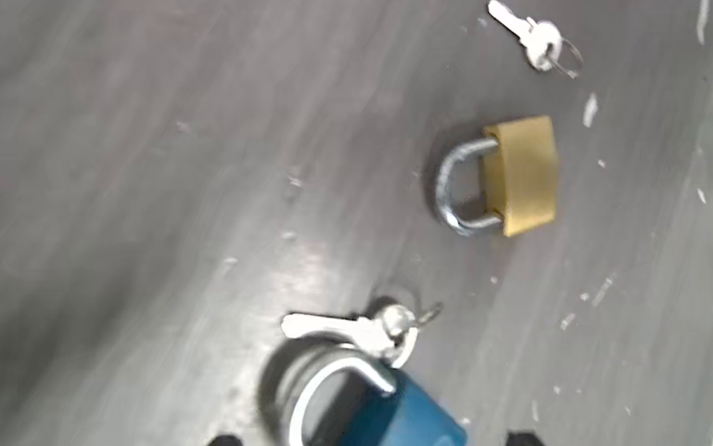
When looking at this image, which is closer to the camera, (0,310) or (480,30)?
(0,310)

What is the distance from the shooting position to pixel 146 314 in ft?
0.399

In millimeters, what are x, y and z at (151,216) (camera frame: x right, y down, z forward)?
(-45, -2, 119)

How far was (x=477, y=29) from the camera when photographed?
0.169m

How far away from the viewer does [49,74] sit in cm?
10.4

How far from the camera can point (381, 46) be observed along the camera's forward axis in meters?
0.148

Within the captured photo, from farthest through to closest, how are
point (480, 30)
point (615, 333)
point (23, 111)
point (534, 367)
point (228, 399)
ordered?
point (615, 333) > point (534, 367) > point (480, 30) > point (228, 399) > point (23, 111)

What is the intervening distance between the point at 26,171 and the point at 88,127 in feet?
0.045

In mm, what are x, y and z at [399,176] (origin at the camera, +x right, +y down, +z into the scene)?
(13, -14, 158)

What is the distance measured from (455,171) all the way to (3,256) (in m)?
0.121

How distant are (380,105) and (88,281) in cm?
8.4

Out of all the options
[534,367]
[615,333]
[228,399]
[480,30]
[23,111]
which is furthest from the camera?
[615,333]

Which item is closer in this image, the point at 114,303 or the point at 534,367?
the point at 114,303

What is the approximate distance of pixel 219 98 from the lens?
0.124m

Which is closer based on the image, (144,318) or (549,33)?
(144,318)

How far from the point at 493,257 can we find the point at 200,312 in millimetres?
103

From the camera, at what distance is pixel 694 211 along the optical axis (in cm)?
27.6

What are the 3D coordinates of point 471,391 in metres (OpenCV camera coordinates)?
(0.040, 0.053, 0.190)

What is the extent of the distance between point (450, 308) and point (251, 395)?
7.0 cm

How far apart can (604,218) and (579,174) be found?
0.026 meters

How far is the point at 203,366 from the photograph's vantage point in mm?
131

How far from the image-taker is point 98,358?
0.117 metres

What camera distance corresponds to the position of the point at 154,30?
0.372 feet
